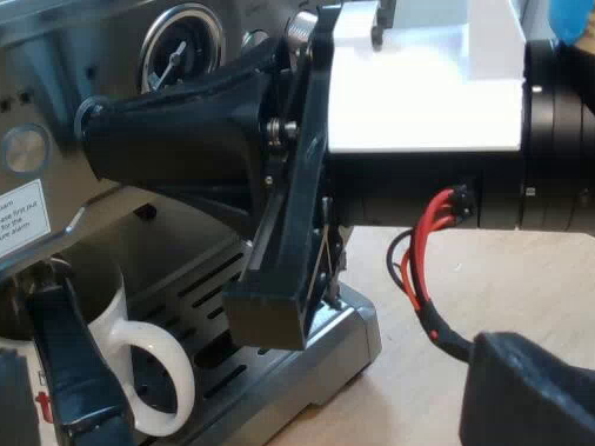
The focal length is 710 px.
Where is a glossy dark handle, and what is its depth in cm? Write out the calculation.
Location: (81, 393)
Opposite edges: (52, 406), (119, 383)
Span in the image = sqrt((119 - 52)^2 + (406 - 383)^2) = 71 px
Real span ≈ 2.4 cm
Distance from the camera = focal length * real span / span in the image = 710 * 2.4 / 71 = 24.0 cm
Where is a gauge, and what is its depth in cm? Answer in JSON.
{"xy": [181, 46], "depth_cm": 27.8}
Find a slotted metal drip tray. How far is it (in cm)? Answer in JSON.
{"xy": [346, 340], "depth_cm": 48.1}
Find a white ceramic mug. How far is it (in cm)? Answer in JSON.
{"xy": [114, 313], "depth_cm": 36.1}
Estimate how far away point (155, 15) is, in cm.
26.2
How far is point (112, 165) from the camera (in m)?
0.255
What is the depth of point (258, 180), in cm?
22.3
